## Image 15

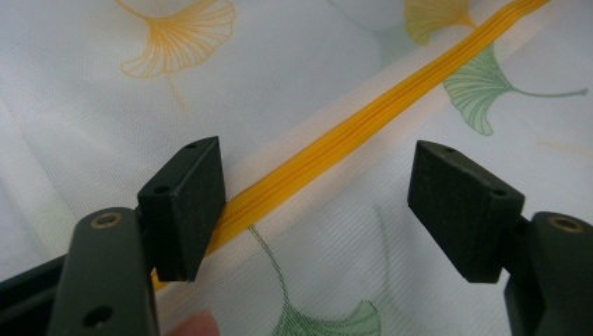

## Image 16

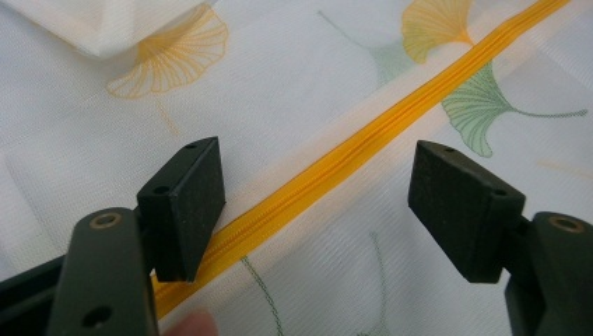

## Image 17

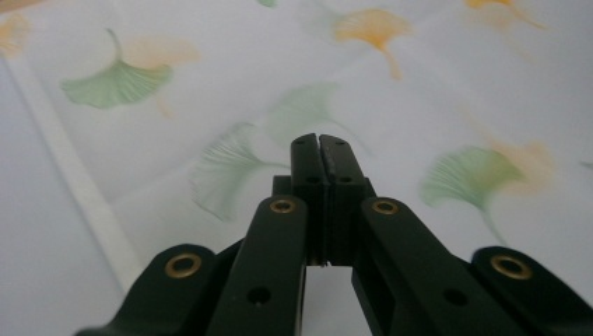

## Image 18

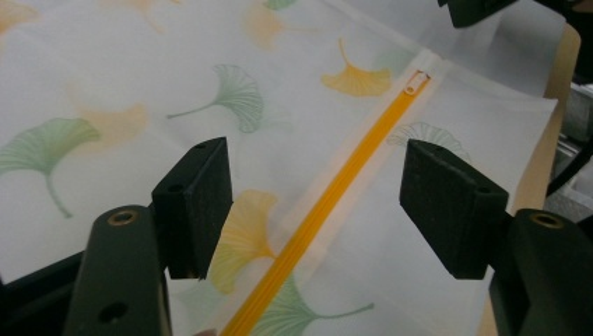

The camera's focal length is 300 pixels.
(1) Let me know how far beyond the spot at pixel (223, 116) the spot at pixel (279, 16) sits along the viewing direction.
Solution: Around 0.056 metres
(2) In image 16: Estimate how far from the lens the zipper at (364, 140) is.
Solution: Around 0.128 metres
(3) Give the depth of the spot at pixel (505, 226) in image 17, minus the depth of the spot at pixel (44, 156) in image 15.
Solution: 0.041 metres
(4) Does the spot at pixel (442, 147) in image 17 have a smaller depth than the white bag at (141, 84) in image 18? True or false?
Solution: True
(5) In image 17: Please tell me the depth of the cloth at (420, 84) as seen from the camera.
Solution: Around 0.180 metres
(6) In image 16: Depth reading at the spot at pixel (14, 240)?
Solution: Around 0.098 metres
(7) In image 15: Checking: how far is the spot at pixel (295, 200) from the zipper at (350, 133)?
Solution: Around 0.035 metres
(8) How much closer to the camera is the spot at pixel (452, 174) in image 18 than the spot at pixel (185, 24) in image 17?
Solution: 0.115 metres
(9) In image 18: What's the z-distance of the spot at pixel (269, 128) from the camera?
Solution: Around 0.192 metres
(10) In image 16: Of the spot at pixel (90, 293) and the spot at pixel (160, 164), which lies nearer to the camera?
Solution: The spot at pixel (90, 293)
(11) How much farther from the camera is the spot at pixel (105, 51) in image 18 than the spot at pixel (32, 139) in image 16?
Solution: 0.093 metres
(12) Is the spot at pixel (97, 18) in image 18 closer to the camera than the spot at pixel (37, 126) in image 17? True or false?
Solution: False
